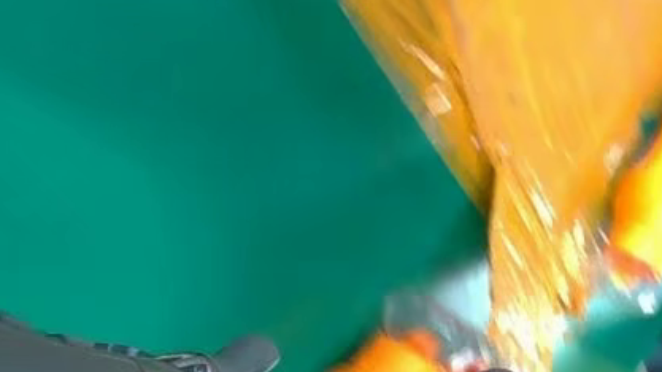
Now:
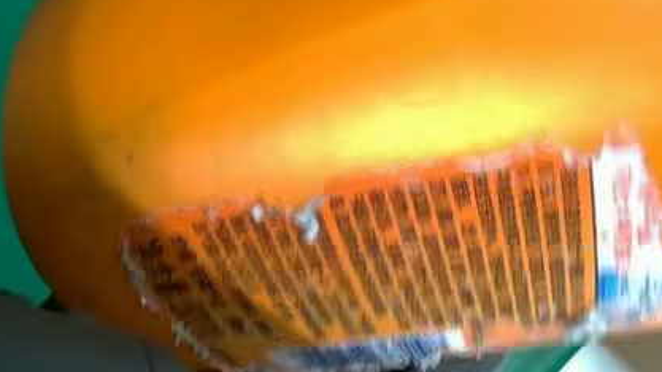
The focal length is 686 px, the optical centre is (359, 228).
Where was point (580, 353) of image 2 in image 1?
out of view
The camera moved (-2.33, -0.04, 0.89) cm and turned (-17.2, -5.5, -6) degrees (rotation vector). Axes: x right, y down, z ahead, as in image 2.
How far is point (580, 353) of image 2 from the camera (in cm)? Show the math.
Same point in image 1: out of view, so can't triangulate
Estimated depth ≈ 75.4 cm
